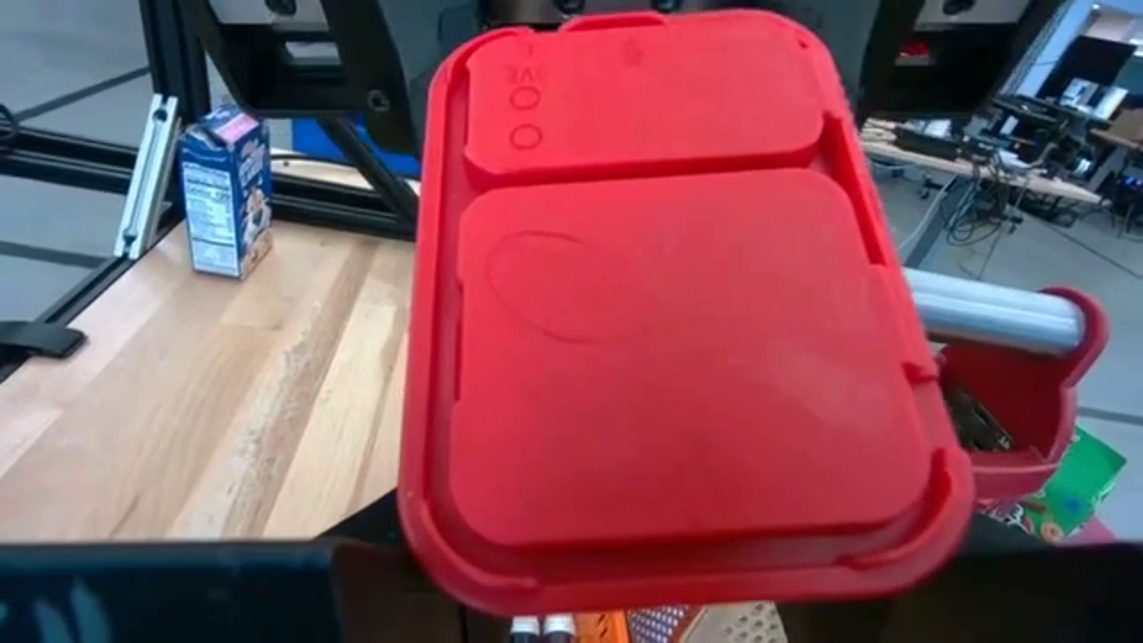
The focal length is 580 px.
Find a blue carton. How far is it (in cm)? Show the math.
Pixel: (224, 154)
Opposite edges: (225, 106), (225, 275)
Apparent size = 275 - 106 = 169 px
True size ≈ 13.8 cm
Depth = focal length × true size / apparent size = 580 × 13.8 / 169 = 47.4 cm
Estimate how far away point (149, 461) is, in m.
0.34
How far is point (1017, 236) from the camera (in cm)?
377.6
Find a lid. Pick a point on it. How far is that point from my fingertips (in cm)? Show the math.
Where the fingertips would meet: at (629, 425), depth ≈ 10.9 cm
Lid: at (681, 447), depth ≈ 5.0 cm
Ahead = object depth - fingertip depth = 5.0 - 10.9 = -5.9 cm
Right of the fingertips ≈ -0.1 cm
Down from the fingertips ≈ -0.8 cm
Straight-line distance = √(ahead² + right² + down²) = √((-5.9)² + (-0.1)² + (-0.8)²) = 6.0 cm
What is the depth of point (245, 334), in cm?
44.7
